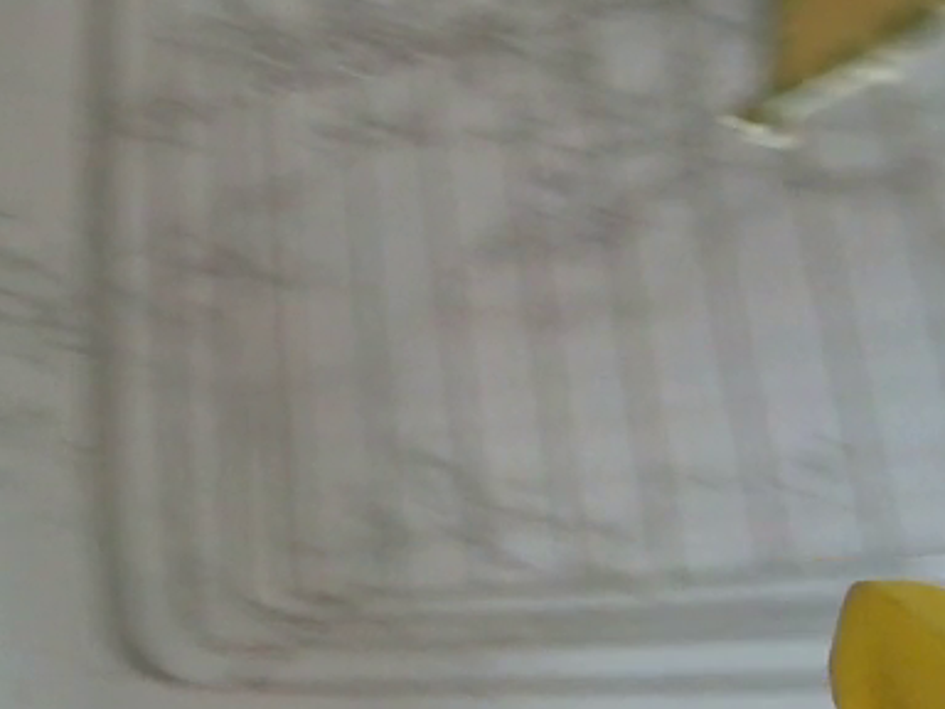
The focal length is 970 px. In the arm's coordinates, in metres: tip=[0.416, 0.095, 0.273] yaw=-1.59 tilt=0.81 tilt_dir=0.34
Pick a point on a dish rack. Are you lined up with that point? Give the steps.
Dish rack: pixel (510, 375)
Going straight down, the gripper lands at: (626, 584)
Gap right in the picture ≈ -0.035 m
Gap up in the picture ≈ 0.072 m
Picture right, in the arm's axes = (cos(yaw), sin(yaw)) = (cos(-1.59), sin(-1.59)) = (-0.019, -1.000)
Picture up, in the arm's axes = (-sin(yaw), cos(yaw)) = (1.000, -0.019)
Move = gap right × picture right + gap up × picture up = -0.035 × (-0.019, -1.000) + 0.072 × (1.000, -0.019) = (0.073, 0.034) m
Target = tip + move = (0.416, 0.095) + (0.073, 0.034) = (0.489, 0.129) m
Distance to move = √(0.073² + 0.034²) = 0.081 m
Lined up (within 0.02 m)? 0.081 ≥ 0.02, so no
